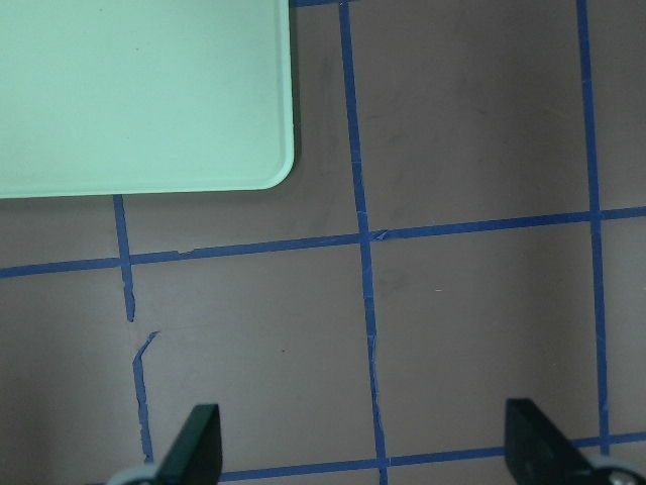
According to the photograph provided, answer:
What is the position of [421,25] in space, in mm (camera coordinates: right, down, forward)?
(96, -216, 464)

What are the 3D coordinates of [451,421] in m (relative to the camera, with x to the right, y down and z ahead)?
(0.136, 0.190, 0.502)

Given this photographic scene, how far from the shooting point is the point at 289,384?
19.50 inches

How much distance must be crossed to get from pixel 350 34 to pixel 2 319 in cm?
46.0

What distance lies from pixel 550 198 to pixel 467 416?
246mm

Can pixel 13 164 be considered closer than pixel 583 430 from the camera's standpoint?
Yes

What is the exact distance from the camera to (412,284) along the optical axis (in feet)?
1.600

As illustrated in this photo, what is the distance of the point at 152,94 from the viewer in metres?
0.463

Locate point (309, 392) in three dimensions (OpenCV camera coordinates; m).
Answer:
(-0.016, 0.157, 0.496)

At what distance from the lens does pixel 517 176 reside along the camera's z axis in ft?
1.571

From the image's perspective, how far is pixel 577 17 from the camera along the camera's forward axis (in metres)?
0.465

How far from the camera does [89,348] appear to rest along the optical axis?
0.488 metres

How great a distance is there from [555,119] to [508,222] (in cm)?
11.4

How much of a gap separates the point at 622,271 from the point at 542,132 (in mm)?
169

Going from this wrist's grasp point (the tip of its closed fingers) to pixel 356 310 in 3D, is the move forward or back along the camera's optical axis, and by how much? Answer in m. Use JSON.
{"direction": "forward", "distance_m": 0.329}

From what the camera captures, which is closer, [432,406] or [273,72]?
[273,72]

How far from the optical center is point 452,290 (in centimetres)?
48.9

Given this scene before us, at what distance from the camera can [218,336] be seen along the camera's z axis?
0.489 meters

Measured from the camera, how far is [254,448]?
0.501m

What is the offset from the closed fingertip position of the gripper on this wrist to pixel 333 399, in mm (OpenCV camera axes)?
(-2, 107, 337)

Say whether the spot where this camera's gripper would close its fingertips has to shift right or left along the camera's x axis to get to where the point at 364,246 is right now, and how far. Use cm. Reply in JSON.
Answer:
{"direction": "right", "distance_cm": 2.9}

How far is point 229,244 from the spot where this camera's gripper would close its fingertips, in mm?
343

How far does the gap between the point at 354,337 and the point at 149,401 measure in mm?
227

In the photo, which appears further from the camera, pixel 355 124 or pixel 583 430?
pixel 583 430

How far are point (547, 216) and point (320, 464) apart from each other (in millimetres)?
355
